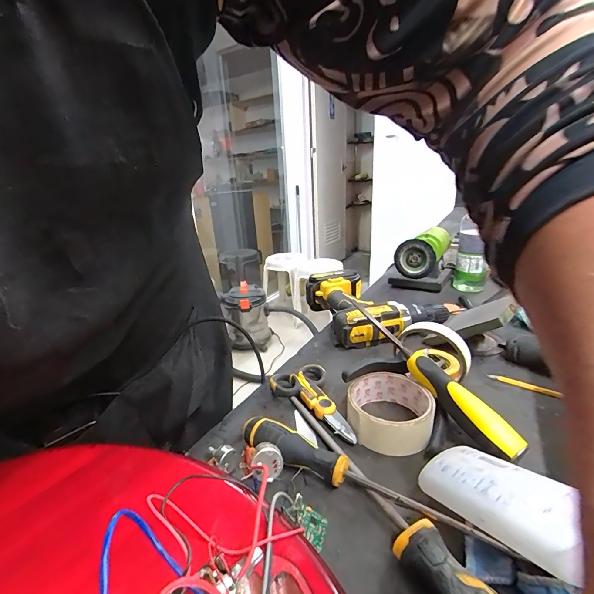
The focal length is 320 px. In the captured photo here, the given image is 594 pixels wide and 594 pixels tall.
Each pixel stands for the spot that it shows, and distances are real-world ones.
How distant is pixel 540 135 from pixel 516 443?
0.854 feet

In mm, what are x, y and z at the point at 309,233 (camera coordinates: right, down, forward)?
(114, -587, 2924)

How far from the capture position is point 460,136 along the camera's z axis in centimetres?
19.3

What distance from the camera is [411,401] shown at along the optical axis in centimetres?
36.2

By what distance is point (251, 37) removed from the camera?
0.649 ft

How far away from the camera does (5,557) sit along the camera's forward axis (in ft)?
0.604

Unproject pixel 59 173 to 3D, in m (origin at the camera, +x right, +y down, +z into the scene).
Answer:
(-0.100, -0.052, 0.134)

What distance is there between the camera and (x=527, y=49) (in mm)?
162

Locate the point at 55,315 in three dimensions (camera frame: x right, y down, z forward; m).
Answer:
(-0.129, 0.010, 0.171)

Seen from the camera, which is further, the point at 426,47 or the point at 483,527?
the point at 483,527

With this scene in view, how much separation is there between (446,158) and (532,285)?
13.1 cm

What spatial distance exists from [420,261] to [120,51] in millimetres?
616

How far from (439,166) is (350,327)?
1.786 m

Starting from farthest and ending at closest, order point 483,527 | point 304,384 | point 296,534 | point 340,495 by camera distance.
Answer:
point 304,384 → point 340,495 → point 483,527 → point 296,534

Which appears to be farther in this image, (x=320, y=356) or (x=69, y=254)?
(x=320, y=356)

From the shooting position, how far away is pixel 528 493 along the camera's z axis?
0.207 meters

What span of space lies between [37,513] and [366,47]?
0.345 meters

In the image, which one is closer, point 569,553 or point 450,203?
point 569,553

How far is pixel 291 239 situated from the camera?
9.495ft

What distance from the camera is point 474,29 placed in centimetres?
16.0

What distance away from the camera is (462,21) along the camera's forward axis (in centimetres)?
16.0

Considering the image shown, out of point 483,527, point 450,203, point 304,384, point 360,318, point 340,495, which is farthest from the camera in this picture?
point 450,203
